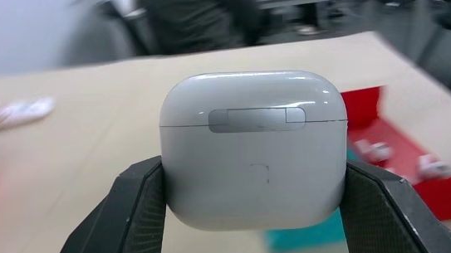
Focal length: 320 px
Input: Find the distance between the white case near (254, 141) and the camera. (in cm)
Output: about 8.8 cm
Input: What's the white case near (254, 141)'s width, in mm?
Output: about 52 mm
